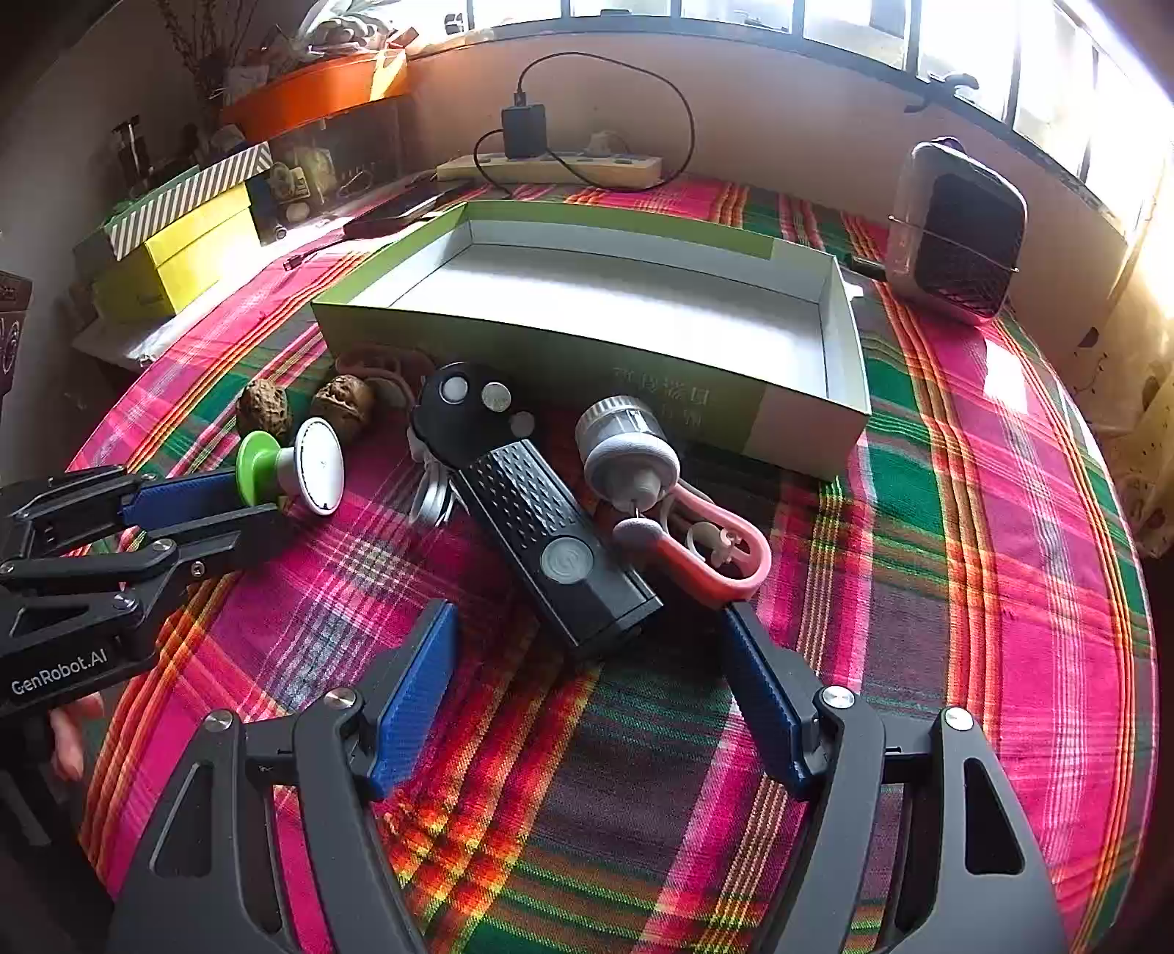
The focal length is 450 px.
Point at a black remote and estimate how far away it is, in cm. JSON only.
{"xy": [588, 594], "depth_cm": 10.6}
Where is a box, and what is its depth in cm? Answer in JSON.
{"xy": [731, 329], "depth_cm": 20.8}
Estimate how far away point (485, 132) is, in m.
0.469
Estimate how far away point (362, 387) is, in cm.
15.7
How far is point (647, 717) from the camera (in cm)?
10.6
